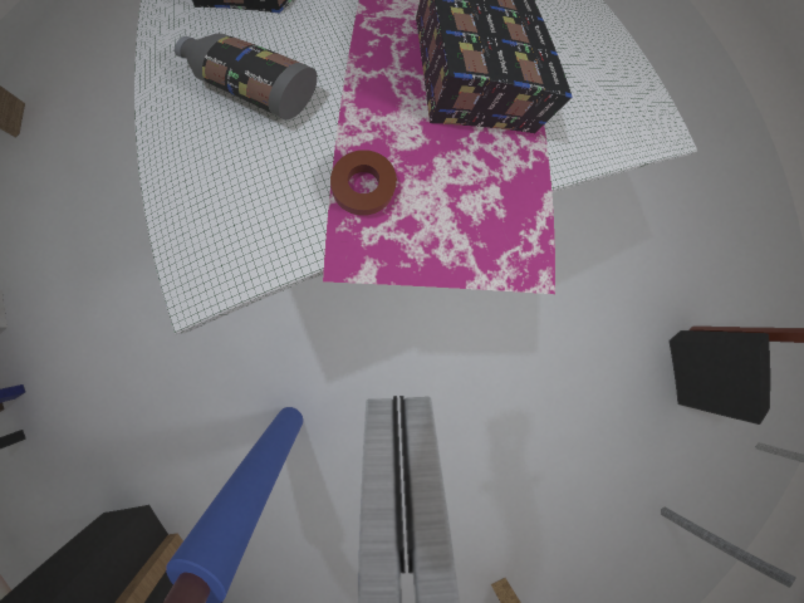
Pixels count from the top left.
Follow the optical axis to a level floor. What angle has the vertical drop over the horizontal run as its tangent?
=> approx. 82 deg
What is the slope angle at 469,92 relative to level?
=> approx. 90 deg
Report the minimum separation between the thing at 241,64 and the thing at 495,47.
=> approx. 127 millimeters
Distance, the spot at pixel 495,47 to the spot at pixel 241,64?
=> approx. 264 millimeters
